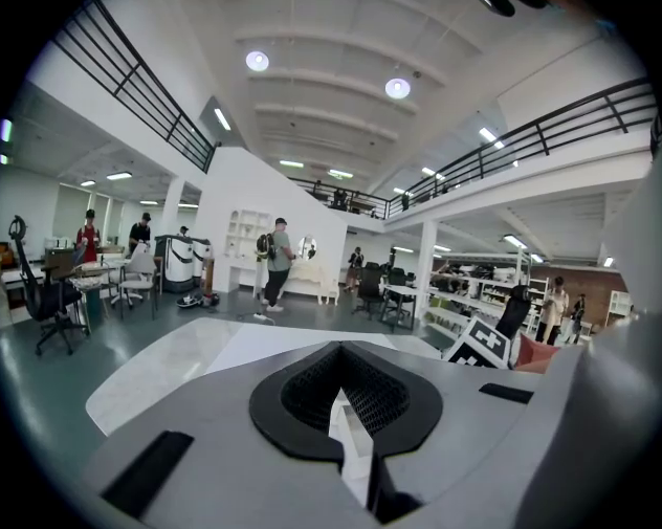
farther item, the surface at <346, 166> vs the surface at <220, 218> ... The surface at <346, 166>
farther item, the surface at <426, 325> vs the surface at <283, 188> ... The surface at <283, 188>
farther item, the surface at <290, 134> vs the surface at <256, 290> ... The surface at <290, 134>
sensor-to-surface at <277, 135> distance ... 17.2 ft
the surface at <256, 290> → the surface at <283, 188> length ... 7.9 ft
